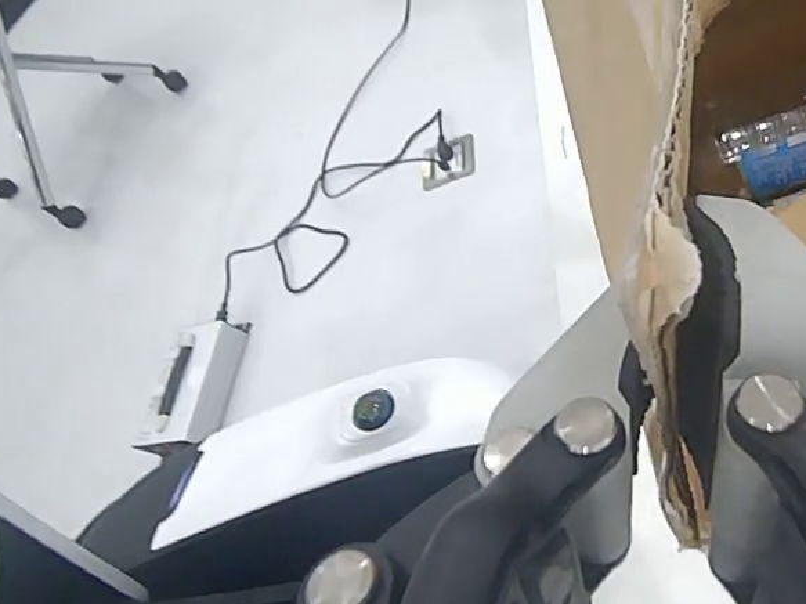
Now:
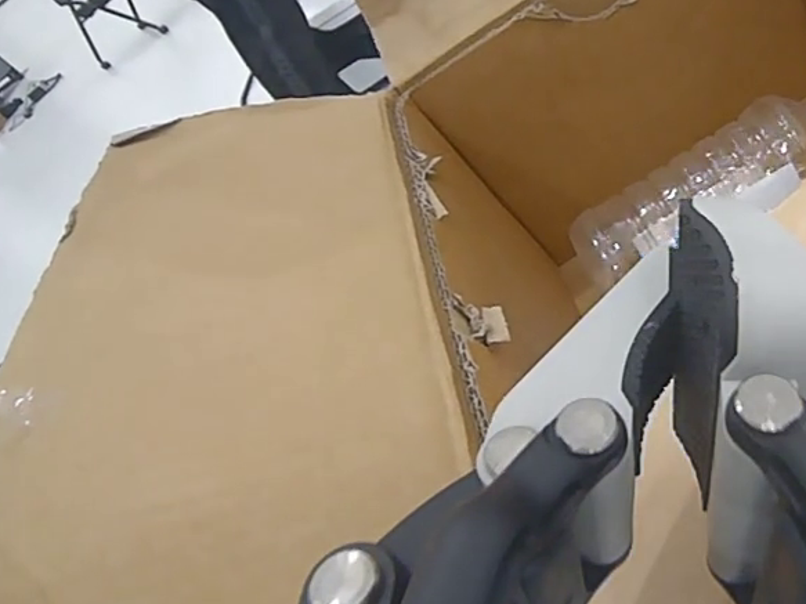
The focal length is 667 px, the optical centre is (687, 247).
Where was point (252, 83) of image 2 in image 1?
out of view
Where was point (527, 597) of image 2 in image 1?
on the gripper
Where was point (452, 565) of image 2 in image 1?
on the gripper
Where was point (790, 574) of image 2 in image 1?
on the gripper
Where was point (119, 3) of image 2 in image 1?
out of view
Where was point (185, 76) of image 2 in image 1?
out of view
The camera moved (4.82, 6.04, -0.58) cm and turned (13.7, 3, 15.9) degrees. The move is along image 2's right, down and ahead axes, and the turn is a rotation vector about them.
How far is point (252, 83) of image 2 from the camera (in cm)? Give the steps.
Match in image 1: out of view, so can't triangulate
Depth by eye ≈ 266.0 cm
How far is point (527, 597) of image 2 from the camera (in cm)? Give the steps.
Match in image 1: it moves with the camera, so can't triangulate
Depth by eye ≈ 7.1 cm
